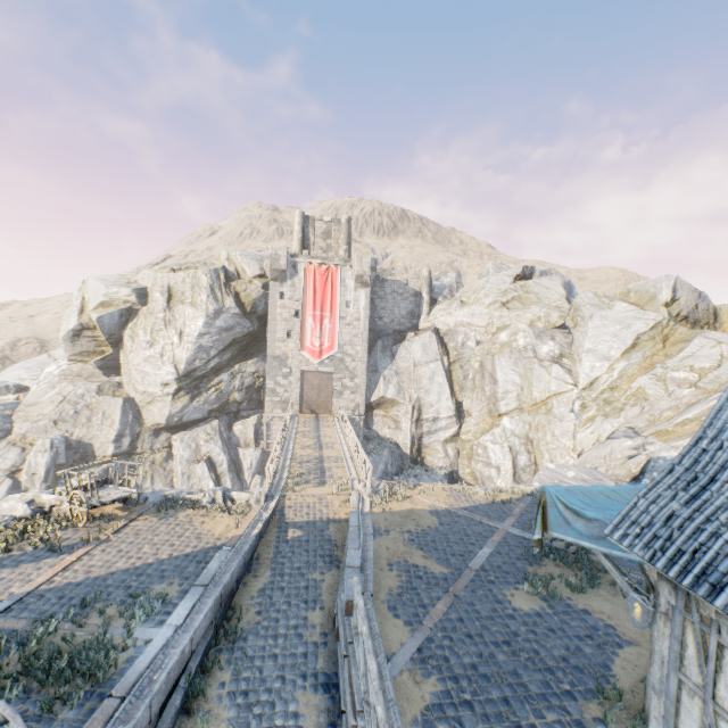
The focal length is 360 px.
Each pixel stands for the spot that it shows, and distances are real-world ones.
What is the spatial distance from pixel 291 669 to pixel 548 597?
6.66 metres

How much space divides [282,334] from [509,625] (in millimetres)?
27755

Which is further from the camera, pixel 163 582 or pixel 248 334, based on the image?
pixel 248 334

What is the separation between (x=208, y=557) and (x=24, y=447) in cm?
2781

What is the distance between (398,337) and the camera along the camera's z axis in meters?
36.9

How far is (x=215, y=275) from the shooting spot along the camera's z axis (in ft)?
109

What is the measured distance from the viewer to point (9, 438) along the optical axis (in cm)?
2831

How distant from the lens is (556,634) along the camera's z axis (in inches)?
326

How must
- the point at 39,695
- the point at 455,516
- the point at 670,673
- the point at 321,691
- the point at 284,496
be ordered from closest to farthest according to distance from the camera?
the point at 670,673, the point at 39,695, the point at 321,691, the point at 455,516, the point at 284,496

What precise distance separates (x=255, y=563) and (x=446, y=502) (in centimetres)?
793

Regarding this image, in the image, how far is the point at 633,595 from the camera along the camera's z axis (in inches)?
243

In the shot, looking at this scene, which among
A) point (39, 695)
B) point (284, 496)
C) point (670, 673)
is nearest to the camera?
point (670, 673)

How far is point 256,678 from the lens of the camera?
322 inches

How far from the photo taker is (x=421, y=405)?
33031 millimetres

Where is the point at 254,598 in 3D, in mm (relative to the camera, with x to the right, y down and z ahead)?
(-3077, 6584, 10203)

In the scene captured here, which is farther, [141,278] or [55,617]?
[141,278]

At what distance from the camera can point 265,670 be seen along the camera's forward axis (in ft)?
27.4

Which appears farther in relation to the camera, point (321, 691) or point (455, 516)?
point (455, 516)

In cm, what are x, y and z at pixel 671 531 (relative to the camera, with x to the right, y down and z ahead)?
(439, 239, 520)

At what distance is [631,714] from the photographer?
6.46 meters

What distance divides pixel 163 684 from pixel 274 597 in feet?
12.8

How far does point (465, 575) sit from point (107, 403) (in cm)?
3281

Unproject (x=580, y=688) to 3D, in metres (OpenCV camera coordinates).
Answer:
(4.13, 6.19, 6.93)
